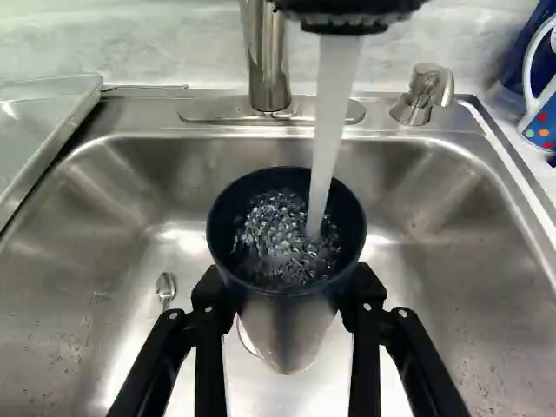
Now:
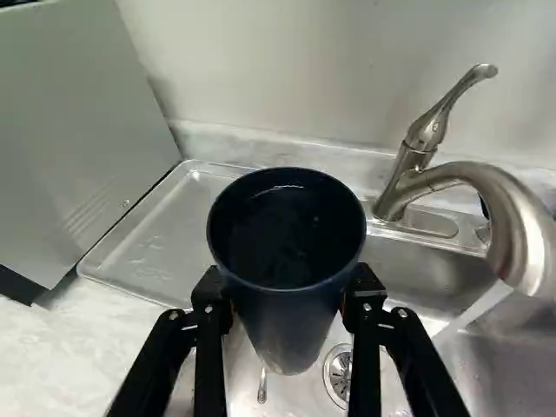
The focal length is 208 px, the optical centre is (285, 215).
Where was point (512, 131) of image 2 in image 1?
out of view
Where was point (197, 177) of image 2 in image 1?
[11, 110]
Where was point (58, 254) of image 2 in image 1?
out of view
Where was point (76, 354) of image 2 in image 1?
out of view
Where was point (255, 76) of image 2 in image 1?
out of view
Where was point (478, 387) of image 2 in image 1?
[410, 300]
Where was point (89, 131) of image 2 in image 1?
out of view
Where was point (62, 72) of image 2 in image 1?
out of view
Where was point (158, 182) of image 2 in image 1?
out of view
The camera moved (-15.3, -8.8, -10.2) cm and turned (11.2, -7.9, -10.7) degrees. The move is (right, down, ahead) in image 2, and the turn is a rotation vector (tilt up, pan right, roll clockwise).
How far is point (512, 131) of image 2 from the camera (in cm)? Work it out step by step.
In image 1: out of view, so can't triangulate
Depth by eye ≈ 34.4 cm
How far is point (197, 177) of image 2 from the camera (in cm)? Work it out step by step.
In image 1: (11, 110)
Lens distortion: too large to triangulate
Depth by eye ≈ 51.1 cm
